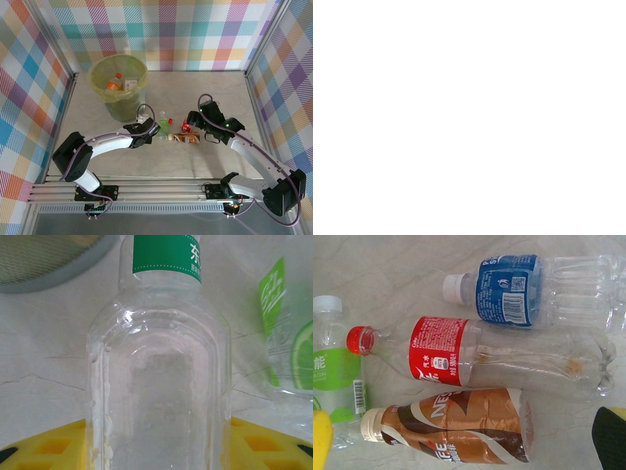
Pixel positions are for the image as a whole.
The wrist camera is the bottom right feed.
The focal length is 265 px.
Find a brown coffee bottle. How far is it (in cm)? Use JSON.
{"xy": [455, 426], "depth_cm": 21.0}
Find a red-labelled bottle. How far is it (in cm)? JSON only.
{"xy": [502, 359], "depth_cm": 24.3}
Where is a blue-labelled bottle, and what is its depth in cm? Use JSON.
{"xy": [542, 291], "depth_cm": 21.0}
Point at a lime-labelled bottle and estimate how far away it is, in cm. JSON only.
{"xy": [328, 375], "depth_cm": 25.6}
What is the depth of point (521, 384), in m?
0.25
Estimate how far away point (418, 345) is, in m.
0.23
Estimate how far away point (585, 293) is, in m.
0.20
